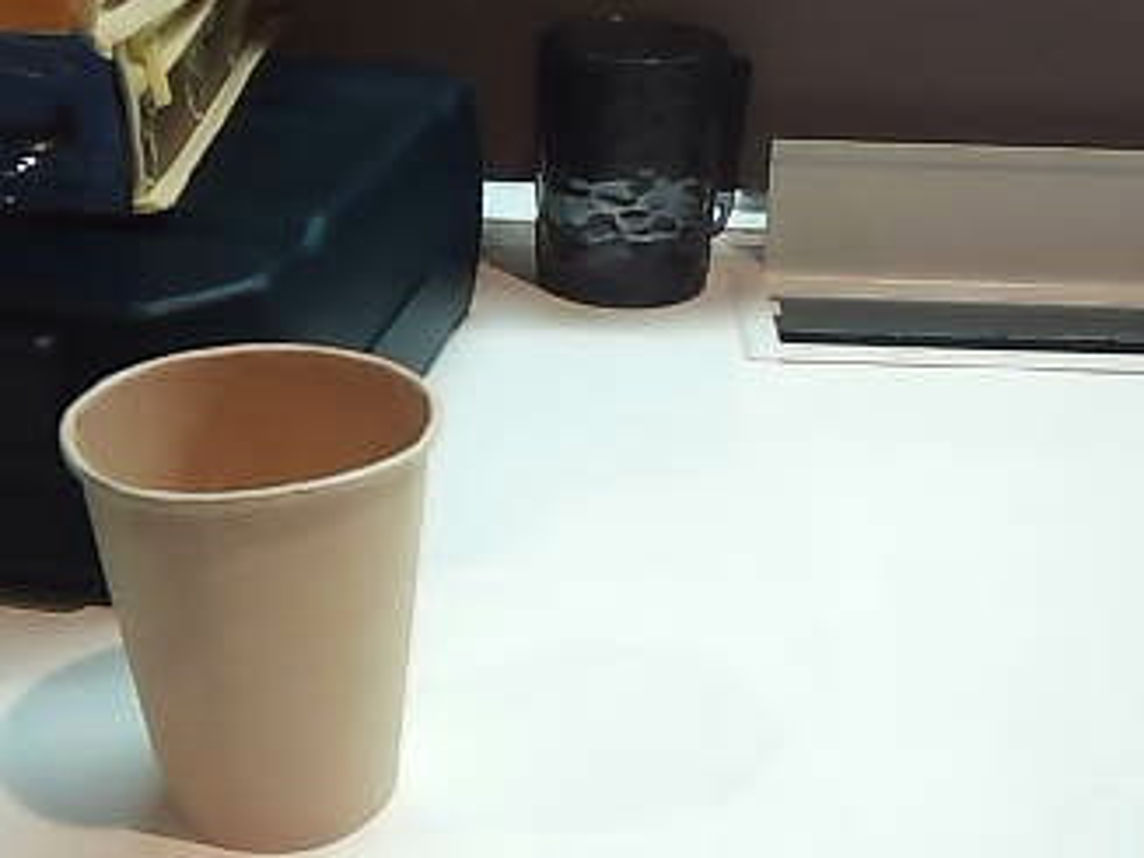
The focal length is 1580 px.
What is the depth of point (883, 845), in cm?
35.8
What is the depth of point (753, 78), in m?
0.69
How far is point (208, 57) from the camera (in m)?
0.51
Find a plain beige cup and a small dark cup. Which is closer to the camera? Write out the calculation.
Plain beige cup: at (236, 562), depth ≈ 30.3 cm
Small dark cup: at (641, 99), depth ≈ 61.4 cm
Comparison: 30.3 < 61.4
Closer to the camera: plain beige cup
